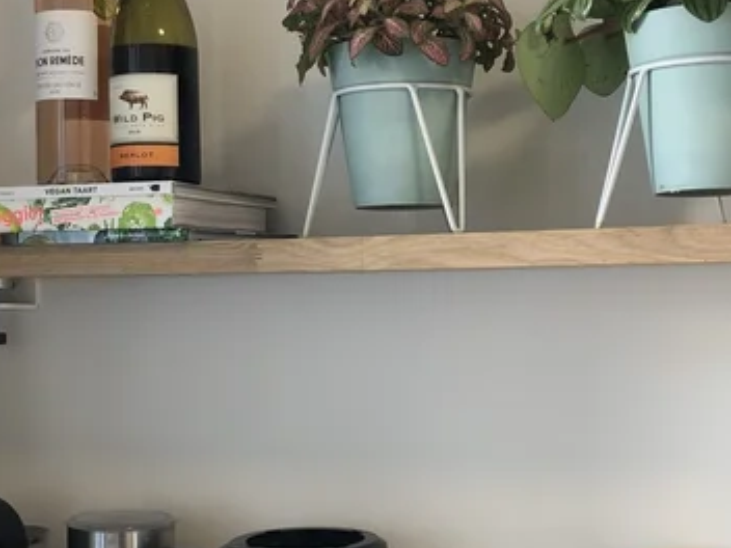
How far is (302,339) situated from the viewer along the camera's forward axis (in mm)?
1522

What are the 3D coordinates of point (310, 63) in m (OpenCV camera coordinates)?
(-0.05, -0.20, 1.33)

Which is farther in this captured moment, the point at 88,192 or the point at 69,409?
the point at 69,409

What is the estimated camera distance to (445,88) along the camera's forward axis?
131 centimetres

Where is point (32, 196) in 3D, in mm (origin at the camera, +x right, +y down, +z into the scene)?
(-327, -76, 1393)

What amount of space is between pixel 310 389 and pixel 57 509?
0.34m

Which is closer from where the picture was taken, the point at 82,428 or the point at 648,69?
the point at 648,69

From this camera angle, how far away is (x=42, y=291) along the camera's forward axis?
1.63 metres

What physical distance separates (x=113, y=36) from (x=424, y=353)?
46 cm

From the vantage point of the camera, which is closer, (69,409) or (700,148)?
(700,148)

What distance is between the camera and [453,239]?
1.23 m

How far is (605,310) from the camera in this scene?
1414 mm

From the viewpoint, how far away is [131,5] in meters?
1.49

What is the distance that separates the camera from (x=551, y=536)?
4.69 feet

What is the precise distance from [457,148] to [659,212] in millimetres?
219

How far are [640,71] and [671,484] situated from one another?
42 centimetres

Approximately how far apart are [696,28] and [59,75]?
645 millimetres

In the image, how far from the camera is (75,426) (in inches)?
63.5

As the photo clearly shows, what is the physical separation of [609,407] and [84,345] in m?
0.60

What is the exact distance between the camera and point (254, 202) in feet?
4.79

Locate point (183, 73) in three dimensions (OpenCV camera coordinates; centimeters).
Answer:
(-18, -20, 143)
